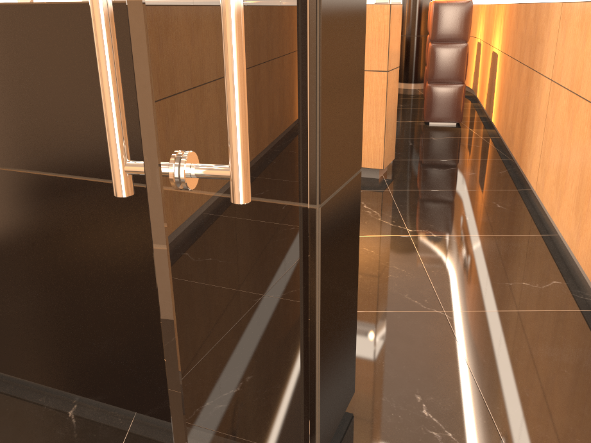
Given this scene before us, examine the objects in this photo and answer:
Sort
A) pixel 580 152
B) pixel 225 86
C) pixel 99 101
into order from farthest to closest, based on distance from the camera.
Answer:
pixel 580 152 → pixel 99 101 → pixel 225 86

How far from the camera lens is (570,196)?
11.0ft

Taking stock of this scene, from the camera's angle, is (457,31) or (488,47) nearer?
(457,31)

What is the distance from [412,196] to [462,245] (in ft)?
3.34

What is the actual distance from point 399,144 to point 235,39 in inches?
230

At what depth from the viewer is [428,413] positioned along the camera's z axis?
83.9 inches

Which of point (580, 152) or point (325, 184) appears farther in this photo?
point (580, 152)

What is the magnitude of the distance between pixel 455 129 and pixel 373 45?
2.73 meters

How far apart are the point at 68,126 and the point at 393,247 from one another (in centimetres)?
231

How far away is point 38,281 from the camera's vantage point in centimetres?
204

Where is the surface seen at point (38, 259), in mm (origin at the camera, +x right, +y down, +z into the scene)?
(-902, 133, 2003)

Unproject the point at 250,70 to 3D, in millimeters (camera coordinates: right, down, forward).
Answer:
(-72, -242, 910)

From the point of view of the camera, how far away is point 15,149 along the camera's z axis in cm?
187

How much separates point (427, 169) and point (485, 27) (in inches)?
161

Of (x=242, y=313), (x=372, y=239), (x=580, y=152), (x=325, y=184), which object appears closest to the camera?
(x=242, y=313)

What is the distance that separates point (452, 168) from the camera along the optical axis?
17.5ft

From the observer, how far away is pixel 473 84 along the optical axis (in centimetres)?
942

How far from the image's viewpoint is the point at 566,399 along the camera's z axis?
219 centimetres

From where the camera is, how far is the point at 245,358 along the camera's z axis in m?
0.99

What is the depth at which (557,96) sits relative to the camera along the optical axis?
379 centimetres

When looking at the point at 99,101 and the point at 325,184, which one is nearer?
the point at 325,184

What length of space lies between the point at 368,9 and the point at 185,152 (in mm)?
4255

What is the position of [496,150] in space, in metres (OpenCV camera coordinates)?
(2.11, -0.74, 5.95)
